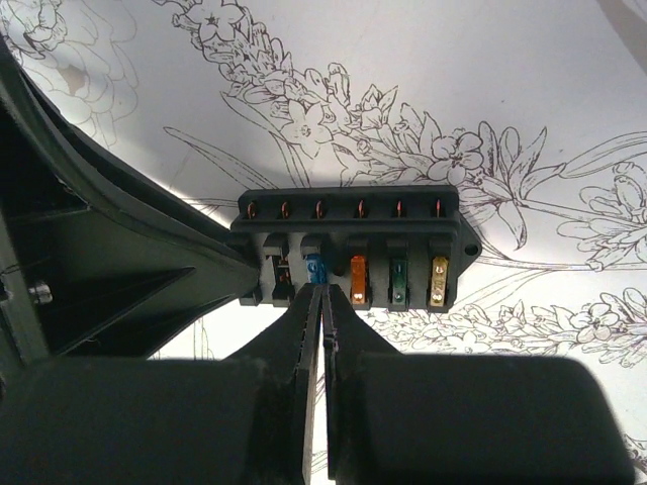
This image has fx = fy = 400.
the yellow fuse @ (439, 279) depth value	0.149 meters
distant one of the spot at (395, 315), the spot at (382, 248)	the spot at (395, 315)
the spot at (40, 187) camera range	0.084 meters
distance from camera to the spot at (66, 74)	0.174 meters
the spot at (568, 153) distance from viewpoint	0.150 meters
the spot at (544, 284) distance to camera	0.175 meters
